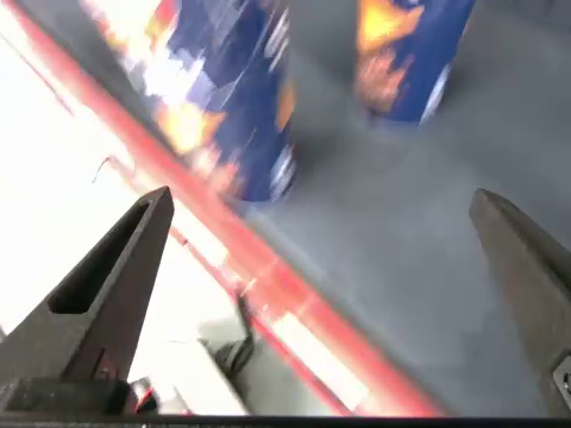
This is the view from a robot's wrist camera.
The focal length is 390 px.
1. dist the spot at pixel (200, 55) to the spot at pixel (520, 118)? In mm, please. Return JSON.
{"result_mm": 253}
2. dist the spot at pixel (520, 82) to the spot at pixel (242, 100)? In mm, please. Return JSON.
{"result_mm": 251}
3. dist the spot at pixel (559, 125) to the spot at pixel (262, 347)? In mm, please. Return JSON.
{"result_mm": 952}
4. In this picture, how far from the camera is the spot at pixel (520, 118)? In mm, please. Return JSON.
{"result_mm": 287}
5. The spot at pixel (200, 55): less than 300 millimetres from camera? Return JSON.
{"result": true}
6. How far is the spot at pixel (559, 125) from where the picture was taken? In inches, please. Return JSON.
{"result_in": 11.1}
